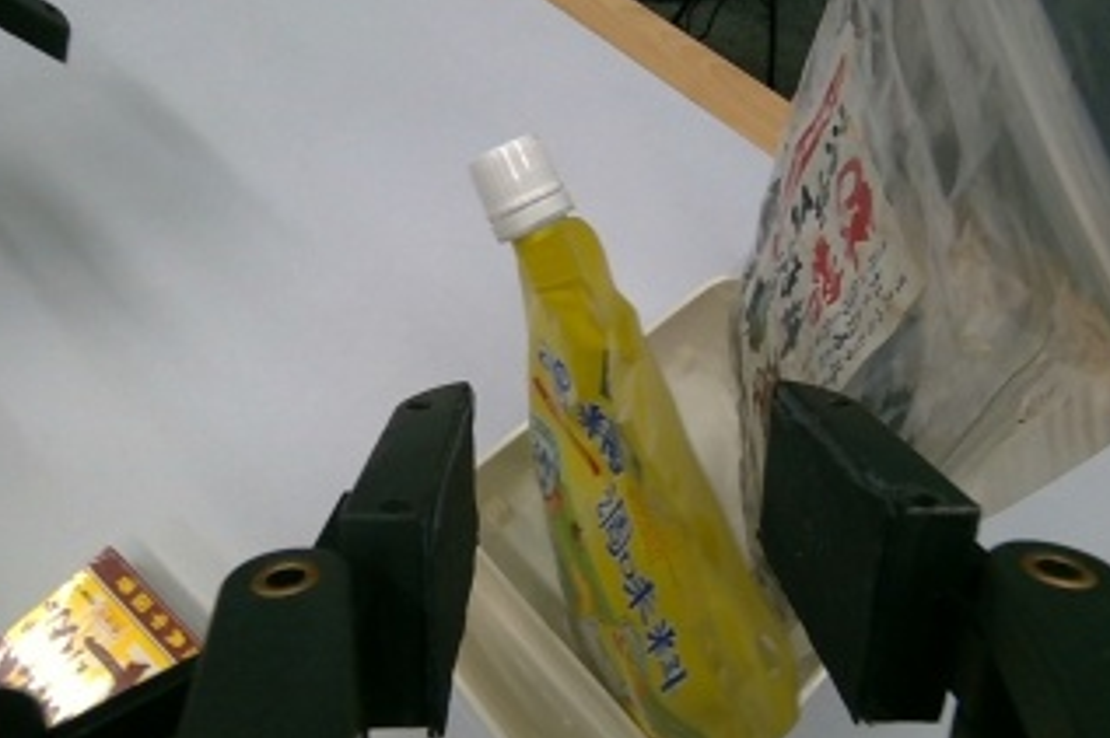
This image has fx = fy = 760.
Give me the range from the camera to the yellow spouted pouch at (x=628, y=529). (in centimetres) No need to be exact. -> From the lens, the yellow spouted pouch at (x=628, y=529) is about 21 cm away.
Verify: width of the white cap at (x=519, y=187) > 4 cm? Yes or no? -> No
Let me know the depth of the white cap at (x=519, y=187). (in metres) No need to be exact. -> The distance between the lens and the white cap at (x=519, y=187) is 0.18 m.
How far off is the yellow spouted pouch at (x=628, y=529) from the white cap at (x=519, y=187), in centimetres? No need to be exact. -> Measured point to point, the white cap at (x=519, y=187) and the yellow spouted pouch at (x=628, y=529) are 10 cm apart.
